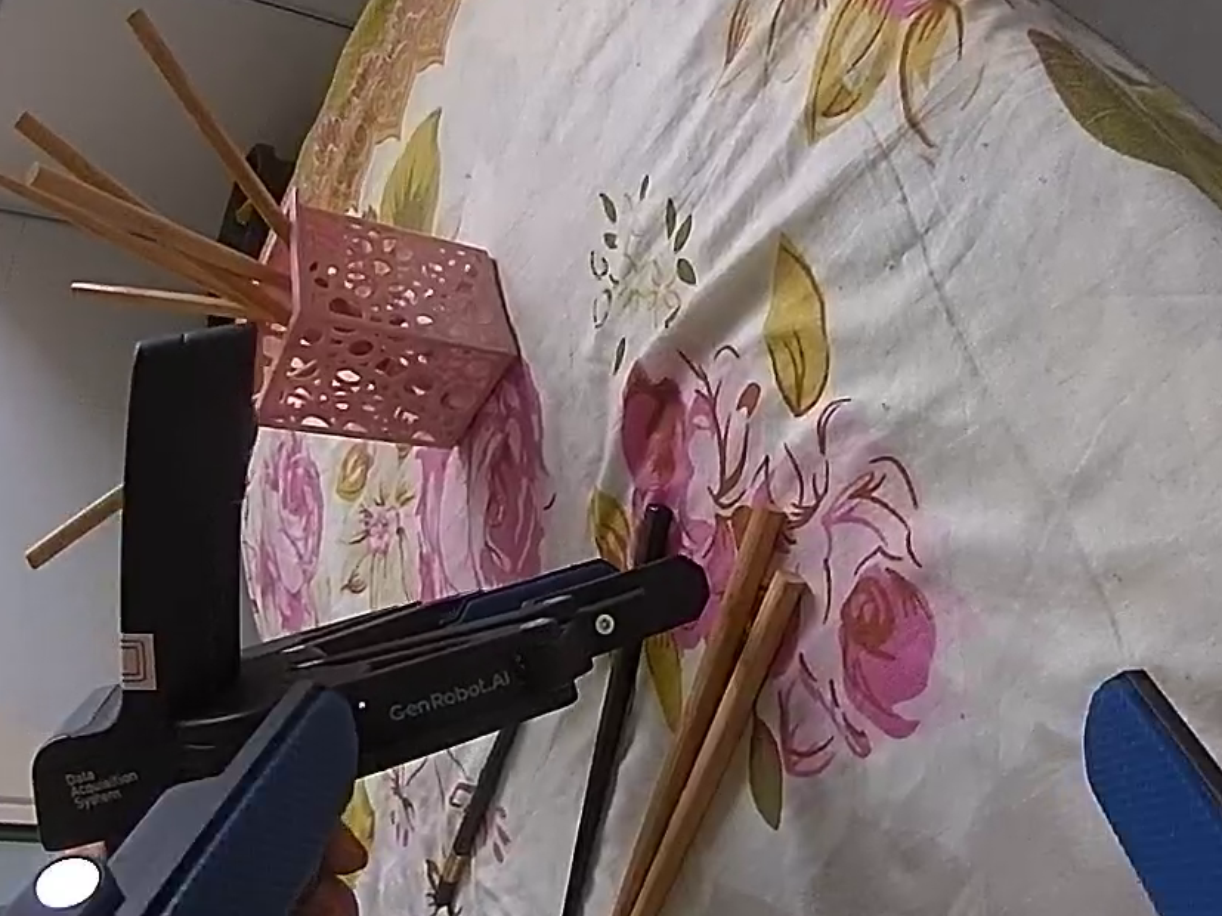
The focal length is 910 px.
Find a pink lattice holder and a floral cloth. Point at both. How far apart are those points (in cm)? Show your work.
Pink lattice holder: at (398, 343), depth ≈ 34.7 cm
Floral cloth: at (850, 243), depth ≈ 24.2 cm
Offset across the image ≈ 16.4 cm
Depth offset = 34.7 − 24.2 = 10.5 cm
Total distance = √(offset across the image² + depth offset²) = √(16.4² + 10.5²) = 19.5 cm
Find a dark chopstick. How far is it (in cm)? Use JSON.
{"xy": [661, 516], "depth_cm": 28.9}
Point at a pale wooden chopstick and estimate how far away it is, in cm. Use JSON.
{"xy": [144, 28], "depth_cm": 27.6}
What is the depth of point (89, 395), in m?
0.906
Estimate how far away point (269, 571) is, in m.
0.614
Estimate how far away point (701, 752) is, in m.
0.257
